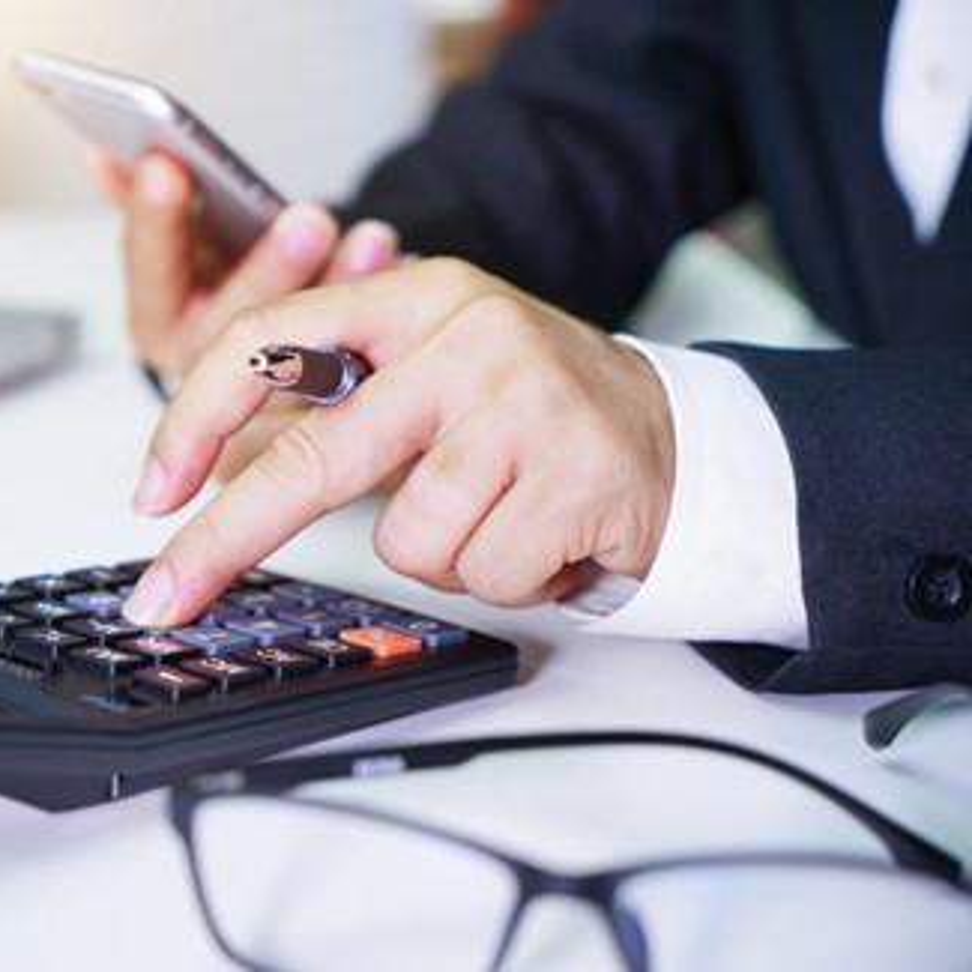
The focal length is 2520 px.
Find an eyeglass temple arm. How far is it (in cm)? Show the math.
Location: (548, 740)
Edge pixels: (177, 788), (961, 865)
Apparent size = √((961 − 177)² + (865 − 788)²) = 788 px
Real size ≈ 15.5 cm
Distance from the camera = focal length × real size / apparent size = 2520 × 15.5 / 788 = 49.6 cm
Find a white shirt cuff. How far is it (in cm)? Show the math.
Location: (713, 521)
Edge pixels: (704, 638), (728, 360)
Apparent size = √((728 − 704)² + (638 − 360)²) = 279 px
Real size ≈ 6.8 cm
Distance from the camera = focal length × real size / apparent size = 2520 × 6.8 / 279 = 61.4 cm
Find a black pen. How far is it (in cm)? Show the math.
Location: (309, 369)
Edge pixels: (249, 360), (363, 378)
Apparent size = √((363 − 249)² + (378 − 360)²) = 115 px
Real size ≈ 2.8 cm
Distance from the camera = focal length × real size / apparent size = 2520 × 2.8 / 115 = 61.4 cm
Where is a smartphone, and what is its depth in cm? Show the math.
Location: (162, 133)
Edge pixels: (25, 52), (270, 219)
Apparent size = √((270 − 25)² + (219 − 52)²) = 297 px
Real size ≈ 9.7 cm
Distance from the camera = focal length × real size / apparent size = 2520 × 9.7 / 297 = 82.3 cm
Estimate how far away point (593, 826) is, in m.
0.535
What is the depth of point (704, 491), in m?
0.615
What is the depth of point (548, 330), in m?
0.614
